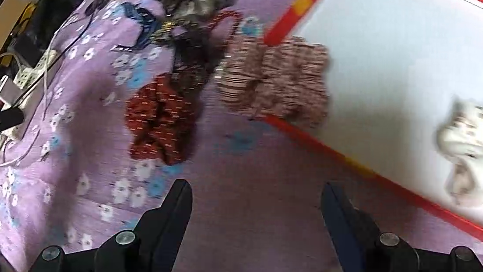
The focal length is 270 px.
The dark red spotted fabric scrunchie seen at column 160, row 116 is at a depth of 24.2 centimeters.
To grasp the brown checked scrunchie seen at column 279, row 85, the gripper must open about 8.1 centimeters.
